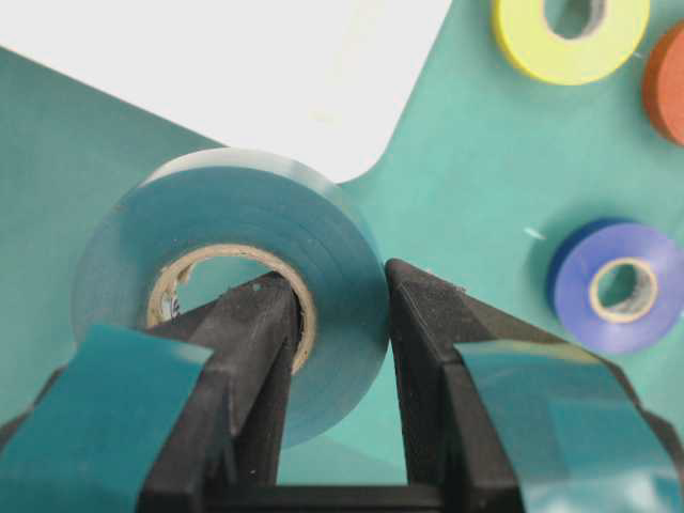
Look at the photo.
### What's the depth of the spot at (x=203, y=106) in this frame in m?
0.336 m

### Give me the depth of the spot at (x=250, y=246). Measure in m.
0.146 m

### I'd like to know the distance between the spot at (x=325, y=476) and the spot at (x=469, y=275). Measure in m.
0.154 m

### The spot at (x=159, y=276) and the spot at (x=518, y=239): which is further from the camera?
the spot at (x=518, y=239)

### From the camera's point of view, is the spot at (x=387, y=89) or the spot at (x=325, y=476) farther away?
the spot at (x=325, y=476)

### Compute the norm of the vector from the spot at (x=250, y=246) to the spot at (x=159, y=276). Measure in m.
0.022 m

